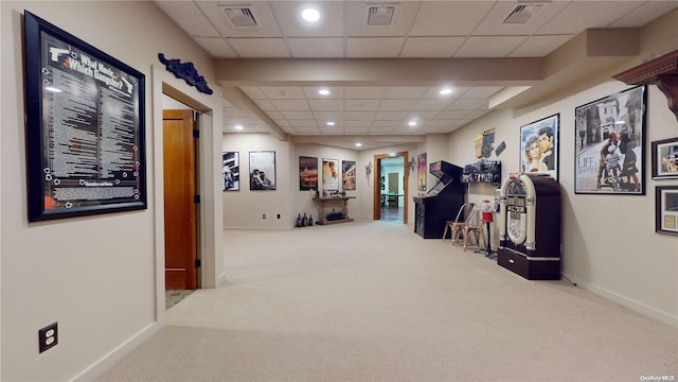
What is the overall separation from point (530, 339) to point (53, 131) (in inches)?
137

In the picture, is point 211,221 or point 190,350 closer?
point 190,350

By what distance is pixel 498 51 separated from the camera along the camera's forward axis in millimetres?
3109

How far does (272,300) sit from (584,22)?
405 cm

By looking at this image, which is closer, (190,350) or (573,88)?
(190,350)

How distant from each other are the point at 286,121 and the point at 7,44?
16.1ft

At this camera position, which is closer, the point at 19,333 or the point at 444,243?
the point at 19,333

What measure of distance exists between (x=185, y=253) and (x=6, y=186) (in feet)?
7.23

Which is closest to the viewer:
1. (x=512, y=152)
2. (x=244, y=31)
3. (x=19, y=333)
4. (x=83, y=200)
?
(x=19, y=333)

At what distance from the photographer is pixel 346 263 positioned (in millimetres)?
4449

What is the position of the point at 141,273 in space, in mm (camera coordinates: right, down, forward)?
(-1558, 648, 2219)

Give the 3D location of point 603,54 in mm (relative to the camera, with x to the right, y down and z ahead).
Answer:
(2523, -1300, 2686)

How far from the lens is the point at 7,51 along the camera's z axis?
4.37ft

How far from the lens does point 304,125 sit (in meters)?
6.60

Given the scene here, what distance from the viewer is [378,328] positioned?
2.42 m

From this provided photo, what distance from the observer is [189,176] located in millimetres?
3312

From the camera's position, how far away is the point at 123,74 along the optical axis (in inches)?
78.3

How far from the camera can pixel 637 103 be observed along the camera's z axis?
271cm

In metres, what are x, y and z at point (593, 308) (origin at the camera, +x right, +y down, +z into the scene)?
(2.54, 1.17, 2.80)

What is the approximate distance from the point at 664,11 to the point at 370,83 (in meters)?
2.63

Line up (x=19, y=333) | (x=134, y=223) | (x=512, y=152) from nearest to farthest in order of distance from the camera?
(x=19, y=333), (x=134, y=223), (x=512, y=152)

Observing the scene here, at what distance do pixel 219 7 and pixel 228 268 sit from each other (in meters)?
3.32

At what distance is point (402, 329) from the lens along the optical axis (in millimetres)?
2402
